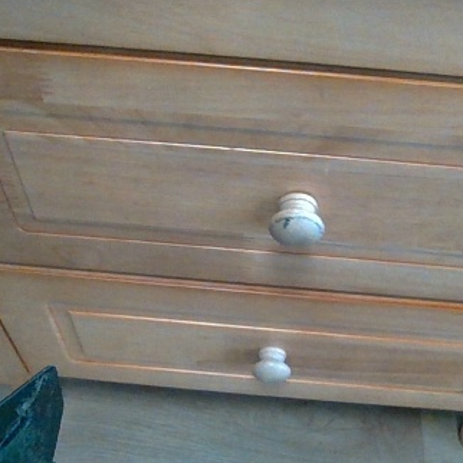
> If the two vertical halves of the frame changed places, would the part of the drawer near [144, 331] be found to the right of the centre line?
Yes
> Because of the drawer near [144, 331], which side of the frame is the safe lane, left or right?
Right
